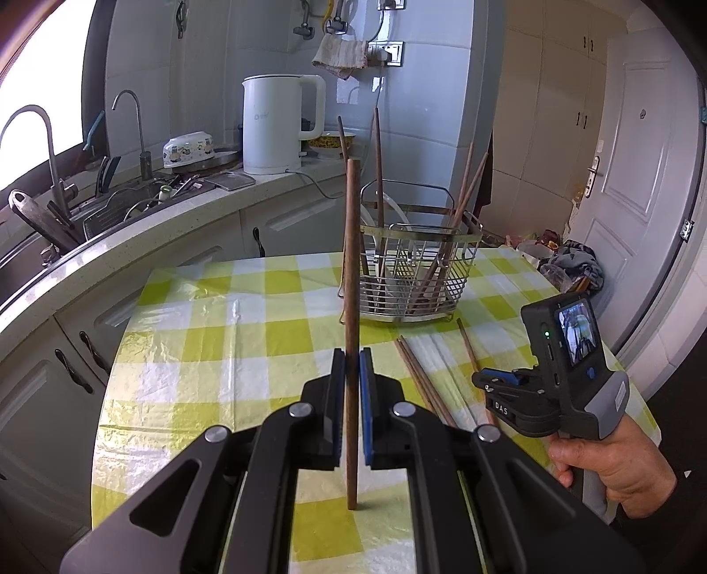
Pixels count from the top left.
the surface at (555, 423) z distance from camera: 0.149 m.
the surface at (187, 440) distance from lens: 0.208 m.
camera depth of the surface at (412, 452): 0.064 m.
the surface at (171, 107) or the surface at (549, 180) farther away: The surface at (549, 180).
